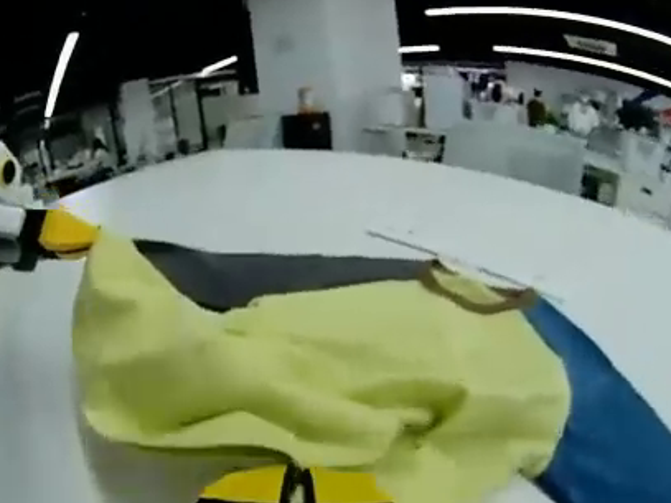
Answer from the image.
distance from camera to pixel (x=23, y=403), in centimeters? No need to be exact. 20 centimeters.
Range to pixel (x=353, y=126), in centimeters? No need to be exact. 284 centimeters.
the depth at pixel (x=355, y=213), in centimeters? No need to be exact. 60 centimeters.
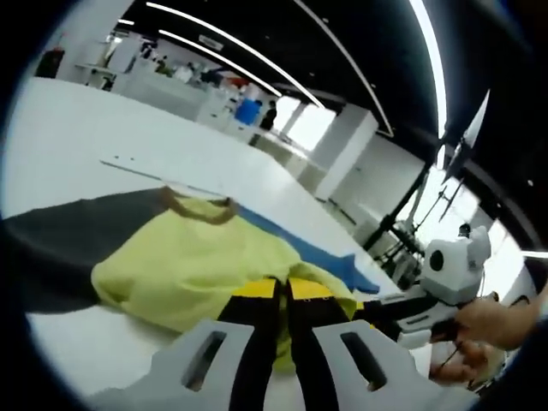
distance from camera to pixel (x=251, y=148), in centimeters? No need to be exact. 95 centimeters.
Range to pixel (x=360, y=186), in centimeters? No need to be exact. 453 centimeters.
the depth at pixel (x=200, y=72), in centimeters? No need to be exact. 431 centimeters.
